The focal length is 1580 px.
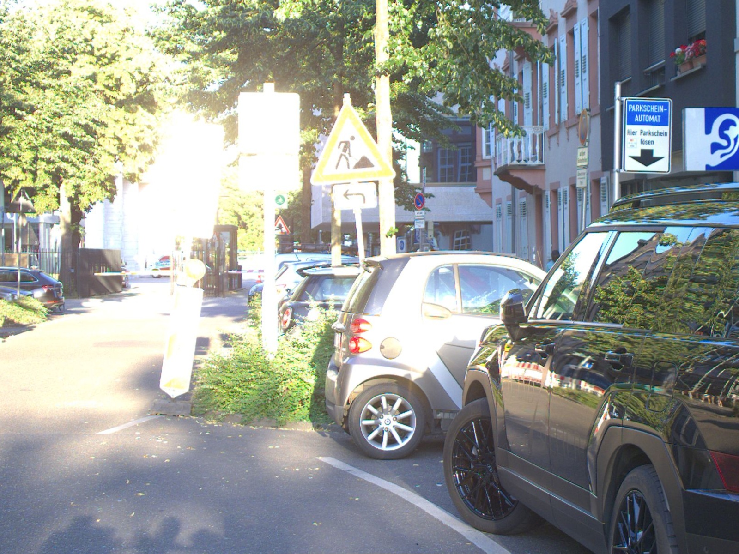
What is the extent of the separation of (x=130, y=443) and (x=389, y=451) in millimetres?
2496

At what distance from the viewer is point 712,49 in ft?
76.1

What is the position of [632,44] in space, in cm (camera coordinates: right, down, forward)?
(493, -433, 2962)

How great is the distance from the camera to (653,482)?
5685mm

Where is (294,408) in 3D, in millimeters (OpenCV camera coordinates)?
(-689, 1205, 14593)

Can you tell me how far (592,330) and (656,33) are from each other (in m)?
21.3

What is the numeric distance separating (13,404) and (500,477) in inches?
378

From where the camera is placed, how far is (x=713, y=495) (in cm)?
509

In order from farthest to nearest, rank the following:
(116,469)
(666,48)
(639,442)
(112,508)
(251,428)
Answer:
(666,48) → (251,428) → (116,469) → (112,508) → (639,442)

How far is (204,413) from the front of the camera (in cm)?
1555

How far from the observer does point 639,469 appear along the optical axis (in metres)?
5.96

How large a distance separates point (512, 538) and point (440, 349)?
3.53 metres

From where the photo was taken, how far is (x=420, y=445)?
1171cm

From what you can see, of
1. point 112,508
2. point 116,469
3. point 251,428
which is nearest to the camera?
point 112,508

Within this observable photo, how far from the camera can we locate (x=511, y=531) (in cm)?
834

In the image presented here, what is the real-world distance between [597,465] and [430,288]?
559 cm

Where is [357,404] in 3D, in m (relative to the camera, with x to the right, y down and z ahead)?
(-0.09, 0.94, 11.74)

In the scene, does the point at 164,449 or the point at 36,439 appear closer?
the point at 164,449

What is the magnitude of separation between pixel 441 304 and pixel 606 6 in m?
21.8

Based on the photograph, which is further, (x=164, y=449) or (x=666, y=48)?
(x=666, y=48)

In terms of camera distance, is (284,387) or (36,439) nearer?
(36,439)

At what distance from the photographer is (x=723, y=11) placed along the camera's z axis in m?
22.6

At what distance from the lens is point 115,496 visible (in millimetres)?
9930
